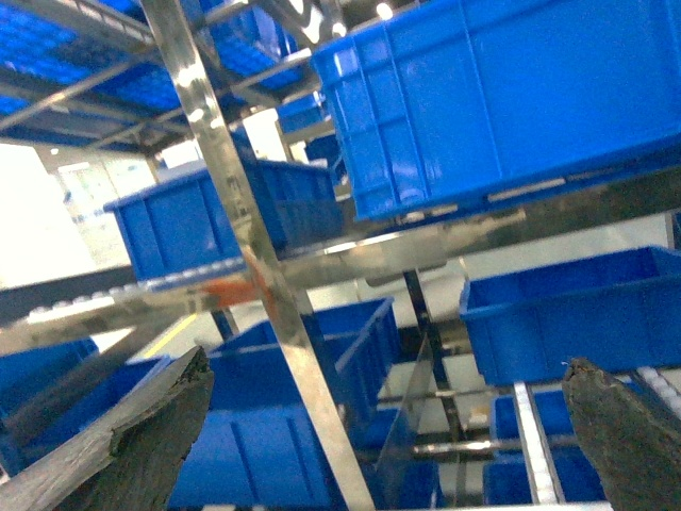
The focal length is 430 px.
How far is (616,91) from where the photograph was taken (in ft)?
1.060

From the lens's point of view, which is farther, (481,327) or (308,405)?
(481,327)

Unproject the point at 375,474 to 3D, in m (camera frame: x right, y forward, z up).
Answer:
(0.036, 0.559, -0.275)

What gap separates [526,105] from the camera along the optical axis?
340 millimetres

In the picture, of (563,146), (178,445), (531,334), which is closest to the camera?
(178,445)

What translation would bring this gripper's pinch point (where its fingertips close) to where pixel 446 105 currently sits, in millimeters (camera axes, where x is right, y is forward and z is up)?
(73, 254, 157)

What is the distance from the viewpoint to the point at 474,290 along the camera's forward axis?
1.138 meters

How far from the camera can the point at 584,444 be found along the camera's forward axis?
9.2cm

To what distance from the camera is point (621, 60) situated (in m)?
0.317

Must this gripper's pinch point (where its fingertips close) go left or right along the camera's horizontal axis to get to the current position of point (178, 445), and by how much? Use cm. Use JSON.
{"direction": "left", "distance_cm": 4.2}

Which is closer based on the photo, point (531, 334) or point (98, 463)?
point (98, 463)

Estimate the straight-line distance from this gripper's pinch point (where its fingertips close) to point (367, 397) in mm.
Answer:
777

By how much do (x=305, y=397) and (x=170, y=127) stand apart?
0.801 metres

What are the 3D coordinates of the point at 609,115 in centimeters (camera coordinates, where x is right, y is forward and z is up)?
(20.3, 32.9, 11.7)

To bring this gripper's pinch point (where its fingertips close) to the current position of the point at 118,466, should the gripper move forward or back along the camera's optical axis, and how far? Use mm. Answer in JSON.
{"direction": "back", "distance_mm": 36}

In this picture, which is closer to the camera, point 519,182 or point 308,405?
point 519,182

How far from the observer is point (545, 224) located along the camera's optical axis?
1.204ft

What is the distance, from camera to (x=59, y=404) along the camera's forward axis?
0.876 m

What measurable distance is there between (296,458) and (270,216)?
0.393 meters

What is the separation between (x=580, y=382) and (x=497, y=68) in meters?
0.314

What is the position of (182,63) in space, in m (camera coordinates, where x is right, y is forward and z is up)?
(-0.148, 0.380, 0.182)

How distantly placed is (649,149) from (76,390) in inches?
42.23

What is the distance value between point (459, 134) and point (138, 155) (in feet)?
3.383

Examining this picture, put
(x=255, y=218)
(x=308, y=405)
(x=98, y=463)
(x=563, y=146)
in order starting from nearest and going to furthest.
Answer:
(x=98, y=463), (x=563, y=146), (x=255, y=218), (x=308, y=405)

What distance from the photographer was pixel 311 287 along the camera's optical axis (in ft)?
1.453

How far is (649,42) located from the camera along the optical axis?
12.25 inches

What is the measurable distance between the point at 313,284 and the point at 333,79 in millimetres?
197
